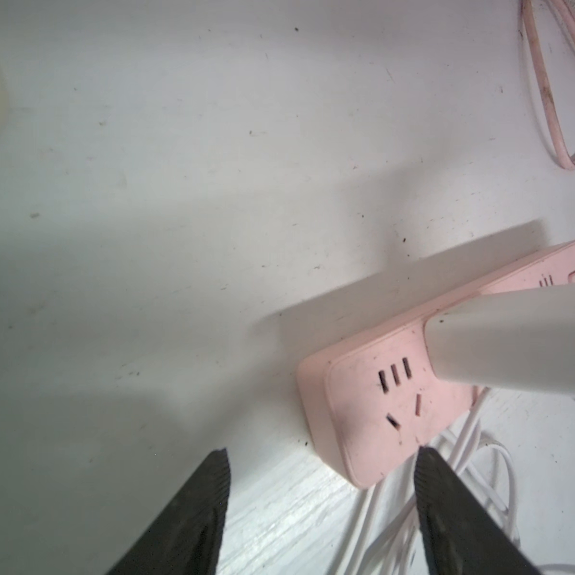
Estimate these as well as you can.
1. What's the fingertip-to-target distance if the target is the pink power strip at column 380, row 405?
31 millimeters
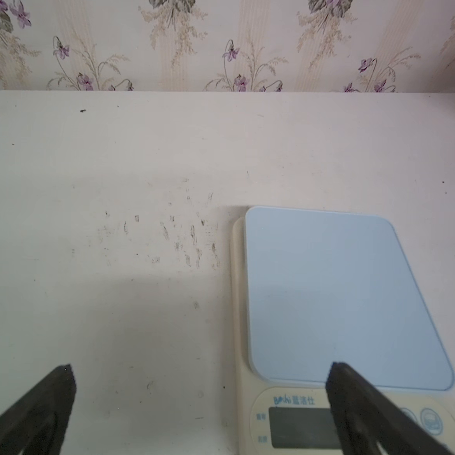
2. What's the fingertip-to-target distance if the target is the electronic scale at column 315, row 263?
134 millimeters
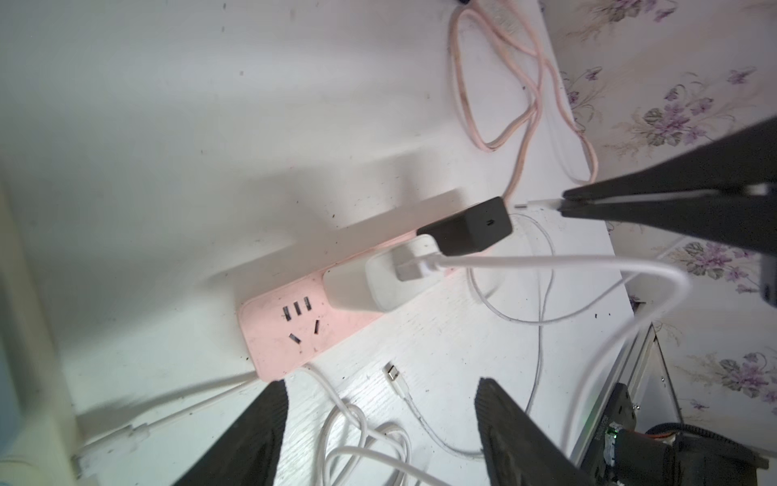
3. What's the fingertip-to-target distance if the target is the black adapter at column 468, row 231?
111 millimeters
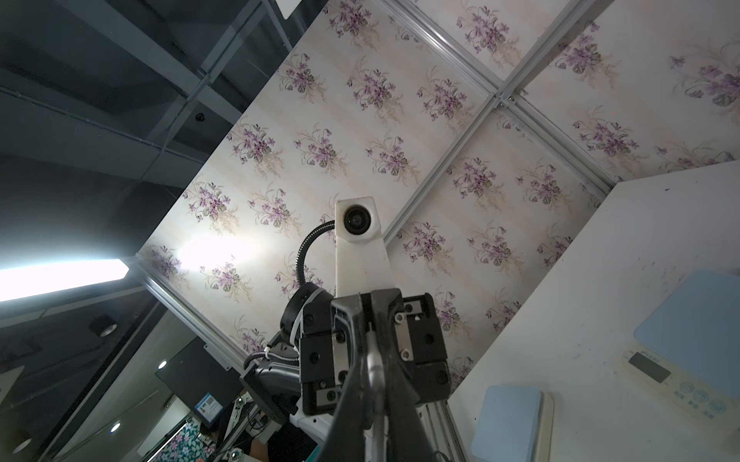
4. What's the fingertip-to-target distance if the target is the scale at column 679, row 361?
441 millimeters
